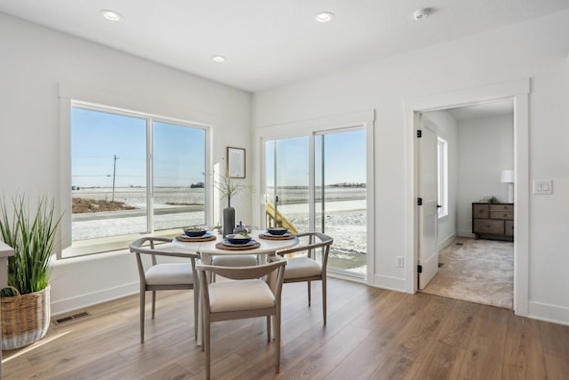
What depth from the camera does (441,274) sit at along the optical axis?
157 inches

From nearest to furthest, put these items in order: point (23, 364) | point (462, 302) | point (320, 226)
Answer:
point (23, 364)
point (462, 302)
point (320, 226)

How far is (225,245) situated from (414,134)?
2389mm

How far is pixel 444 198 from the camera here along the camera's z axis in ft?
20.2

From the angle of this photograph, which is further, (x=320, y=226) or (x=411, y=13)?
(x=320, y=226)

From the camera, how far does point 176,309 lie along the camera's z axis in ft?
9.66

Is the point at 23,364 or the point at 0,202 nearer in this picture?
the point at 23,364

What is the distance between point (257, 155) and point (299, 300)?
2.41m

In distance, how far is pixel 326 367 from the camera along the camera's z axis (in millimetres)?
1995

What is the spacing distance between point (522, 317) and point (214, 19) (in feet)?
12.5

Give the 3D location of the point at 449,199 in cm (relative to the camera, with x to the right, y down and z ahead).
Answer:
(344, 19, 636)

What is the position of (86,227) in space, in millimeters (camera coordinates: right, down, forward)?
(-2051, 394, 3199)

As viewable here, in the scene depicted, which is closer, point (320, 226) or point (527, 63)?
point (527, 63)

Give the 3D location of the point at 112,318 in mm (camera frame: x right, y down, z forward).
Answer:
(-1554, 1159, 2781)

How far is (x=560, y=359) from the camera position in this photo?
6.73 feet

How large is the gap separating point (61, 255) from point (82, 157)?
3.22ft

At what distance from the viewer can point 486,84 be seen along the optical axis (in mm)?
2906

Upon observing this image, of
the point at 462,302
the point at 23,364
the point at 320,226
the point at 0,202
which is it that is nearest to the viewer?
the point at 23,364

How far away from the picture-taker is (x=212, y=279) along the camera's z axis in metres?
2.51

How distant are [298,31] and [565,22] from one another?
2.25 metres

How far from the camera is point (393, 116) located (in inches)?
137

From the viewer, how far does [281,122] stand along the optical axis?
4501mm

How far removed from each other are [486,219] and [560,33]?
4.53 metres
